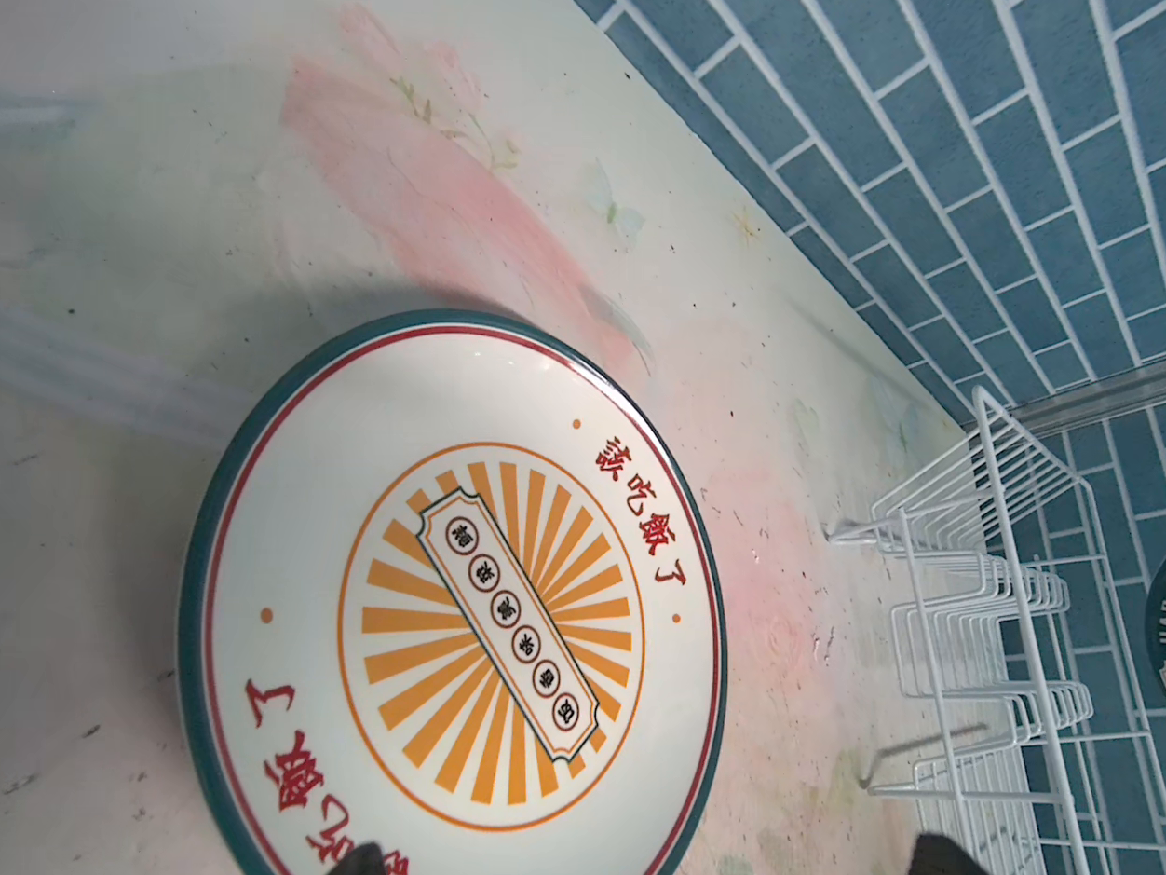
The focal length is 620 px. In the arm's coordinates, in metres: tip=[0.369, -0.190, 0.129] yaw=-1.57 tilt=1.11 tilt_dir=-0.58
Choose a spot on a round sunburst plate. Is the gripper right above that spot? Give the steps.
Round sunburst plate: pixel (455, 649)
Going straight down, the gripper lands at: (330, 832)
Offset right in the picture ≈ 0.036 m
Offset up in the picture ≈ 0.049 m
Picture right, in the arm's axes = (cos(yaw), sin(yaw)) = (cos(-1.57), sin(-1.57)) = (0.001, -1.000)
Picture up, in the arm's axes = (-sin(yaw), cos(yaw)) = (1.000, 0.001)
Move = offset right × picture right + offset up × picture up = 0.036 × (0.001, -1.000) + 0.049 × (1.000, 0.001) = (0.049, -0.036) m
Goal = tip + move = (0.369, -0.190) + (0.049, -0.036) = (0.418, -0.226) m
Distance to move = √(0.049² + (-0.036)²) = 0.061 m
Lined up (within 0.02 m)? 0.061 ≥ 0.02, so no
